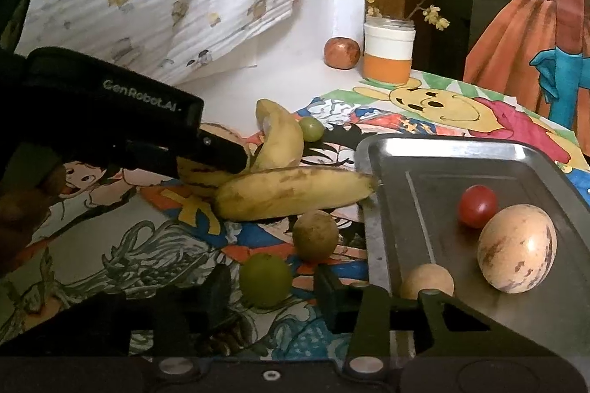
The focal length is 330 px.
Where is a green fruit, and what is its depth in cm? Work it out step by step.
Location: (264, 274)
Endpoints: (265, 253), (265, 308)
Size in the image = 308 - 253 = 55 px
True size ≈ 2.7 cm
Distance from the camera = focal length × true size / size in the image = 330 × 2.7 / 55 = 16.2 cm
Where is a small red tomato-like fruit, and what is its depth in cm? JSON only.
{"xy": [479, 207], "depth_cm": 18.4}
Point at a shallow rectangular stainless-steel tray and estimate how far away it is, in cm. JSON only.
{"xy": [423, 174], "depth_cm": 25.2}
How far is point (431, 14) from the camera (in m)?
0.359
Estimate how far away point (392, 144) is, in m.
0.282
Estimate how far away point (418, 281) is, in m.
0.142
